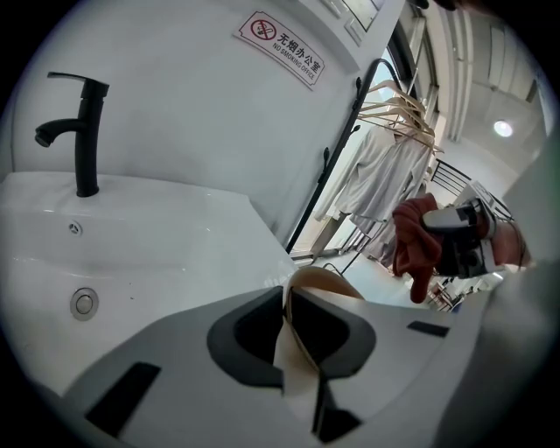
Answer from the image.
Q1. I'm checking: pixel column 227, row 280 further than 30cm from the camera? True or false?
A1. False.

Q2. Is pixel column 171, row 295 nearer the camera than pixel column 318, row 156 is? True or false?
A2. True.

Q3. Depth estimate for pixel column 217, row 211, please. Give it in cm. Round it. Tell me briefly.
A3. Roughly 24cm from the viewpoint.

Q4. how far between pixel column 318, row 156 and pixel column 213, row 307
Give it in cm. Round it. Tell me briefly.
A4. Roughly 45cm in a straight line.

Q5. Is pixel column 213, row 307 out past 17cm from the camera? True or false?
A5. False.

